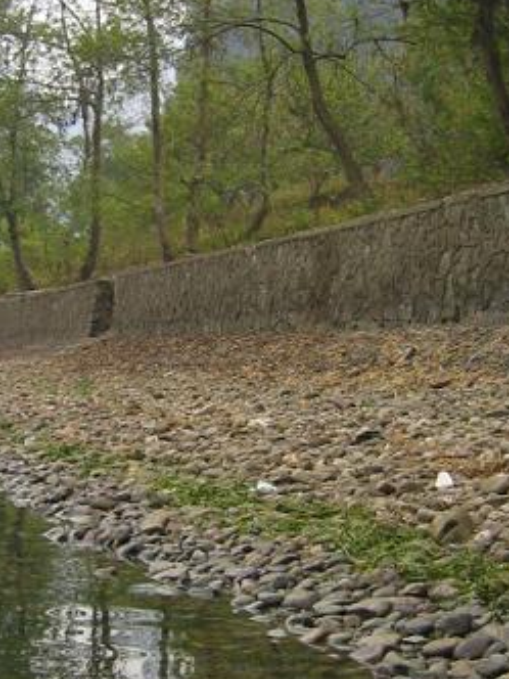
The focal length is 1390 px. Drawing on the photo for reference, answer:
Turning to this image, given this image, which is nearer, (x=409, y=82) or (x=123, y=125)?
(x=409, y=82)

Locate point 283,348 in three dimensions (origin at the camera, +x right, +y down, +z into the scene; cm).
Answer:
(36, 12, 1809)

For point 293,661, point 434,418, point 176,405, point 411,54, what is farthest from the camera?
point 411,54

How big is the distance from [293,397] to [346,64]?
12402mm

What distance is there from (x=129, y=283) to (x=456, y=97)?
336 inches

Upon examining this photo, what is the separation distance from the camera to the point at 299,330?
19589mm

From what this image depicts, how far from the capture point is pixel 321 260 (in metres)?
19.5

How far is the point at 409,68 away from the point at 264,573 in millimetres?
18289

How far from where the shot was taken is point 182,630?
6.17m

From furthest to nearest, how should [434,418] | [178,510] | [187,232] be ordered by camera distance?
[187,232] → [434,418] → [178,510]

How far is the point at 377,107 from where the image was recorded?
29.1m

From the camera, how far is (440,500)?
7544 millimetres

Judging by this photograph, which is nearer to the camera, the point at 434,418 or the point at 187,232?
the point at 434,418

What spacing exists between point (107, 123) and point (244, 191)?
655 centimetres

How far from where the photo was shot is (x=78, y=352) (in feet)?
88.5

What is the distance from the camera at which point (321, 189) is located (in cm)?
3153

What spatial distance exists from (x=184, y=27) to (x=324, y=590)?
828 inches

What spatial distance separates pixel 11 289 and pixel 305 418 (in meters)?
34.6

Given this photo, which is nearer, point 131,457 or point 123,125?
point 131,457

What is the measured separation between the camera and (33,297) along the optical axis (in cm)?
3527

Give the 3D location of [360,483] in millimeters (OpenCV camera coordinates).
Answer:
(638, 873, 8462)

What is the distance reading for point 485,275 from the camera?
50.5 ft

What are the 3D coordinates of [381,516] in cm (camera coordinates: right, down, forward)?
(66, 93, 738)
